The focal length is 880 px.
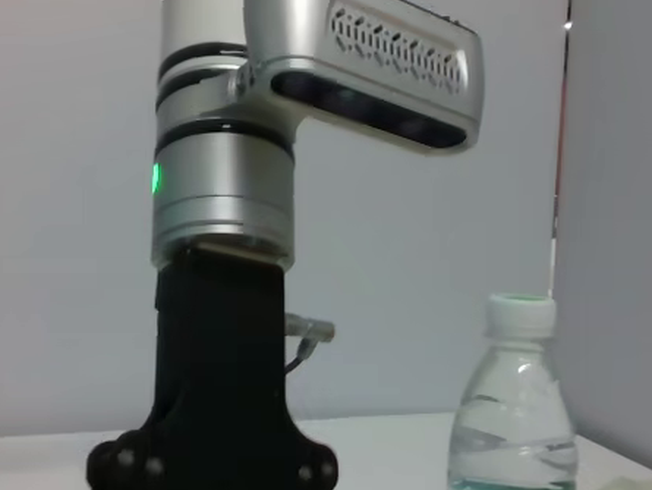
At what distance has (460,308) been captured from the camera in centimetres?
90.4

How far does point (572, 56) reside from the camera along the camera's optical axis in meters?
0.896

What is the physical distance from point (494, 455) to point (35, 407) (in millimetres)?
526

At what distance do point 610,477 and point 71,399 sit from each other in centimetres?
47.4

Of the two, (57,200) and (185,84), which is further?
(57,200)

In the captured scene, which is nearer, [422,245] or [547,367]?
[547,367]

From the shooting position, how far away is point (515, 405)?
400 millimetres

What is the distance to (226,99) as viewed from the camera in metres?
0.331

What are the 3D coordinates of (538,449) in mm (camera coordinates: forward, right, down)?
(395, 95, 92)

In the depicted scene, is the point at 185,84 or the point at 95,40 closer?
the point at 185,84

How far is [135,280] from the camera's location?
816mm

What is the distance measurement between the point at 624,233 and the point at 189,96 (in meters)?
0.571

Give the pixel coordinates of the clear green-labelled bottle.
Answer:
(504, 462)

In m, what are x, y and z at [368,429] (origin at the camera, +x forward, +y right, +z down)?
(0.838, 0.040, 0.175)

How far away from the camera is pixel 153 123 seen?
31.74 inches

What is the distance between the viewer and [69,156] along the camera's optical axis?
0.789 metres

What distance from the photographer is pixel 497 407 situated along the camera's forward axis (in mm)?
402

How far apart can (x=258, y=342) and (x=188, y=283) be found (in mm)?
33
